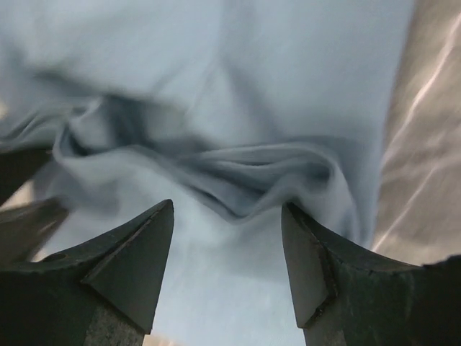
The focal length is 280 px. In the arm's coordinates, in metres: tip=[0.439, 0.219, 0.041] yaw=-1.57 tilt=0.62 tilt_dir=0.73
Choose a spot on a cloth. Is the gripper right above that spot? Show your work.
Cloth: pixel (229, 108)
Going straight down, the gripper lands at: (230, 202)
Offset right in the picture ≈ -0.001 m
Offset up in the picture ≈ 0.050 m
Picture right, in the arm's axes = (cos(yaw), sin(yaw)) = (cos(-1.57), sin(-1.57)) = (0.001, -1.000)
Picture up, in the arm's axes = (-sin(yaw), cos(yaw)) = (1.000, 0.001)
Move = offset right × picture right + offset up × picture up = -0.001 × (0.001, -1.000) + 0.050 × (1.000, 0.001) = (0.050, 0.001) m
Goal = tip + move = (0.439, 0.219) + (0.050, 0.001) = (0.489, 0.220) m
Distance to move = √(0.050² + 0.001²) = 0.050 m
Lined up (within 0.02 m)? 0.050 ≥ 0.02, so no
